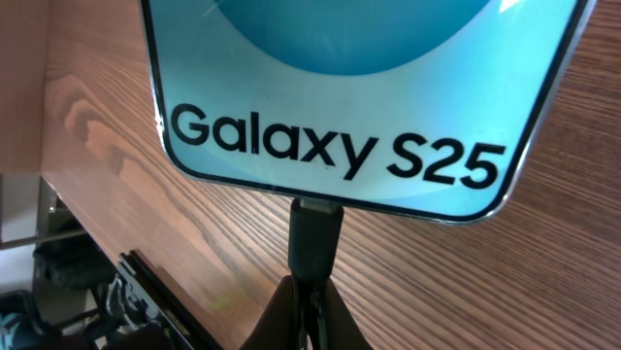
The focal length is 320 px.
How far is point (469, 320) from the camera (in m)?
0.197
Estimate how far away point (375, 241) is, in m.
0.229
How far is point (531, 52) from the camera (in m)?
0.046
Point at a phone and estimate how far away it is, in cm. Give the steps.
Position in the image: (365, 105)
Edges: (156, 111), (545, 111)
Size in the image = 545 - 156 = 389 px
Real size ≈ 7.0 cm
Distance = focal length × real size / size in the image = 320 × 7.0 / 389 = 5.8 cm
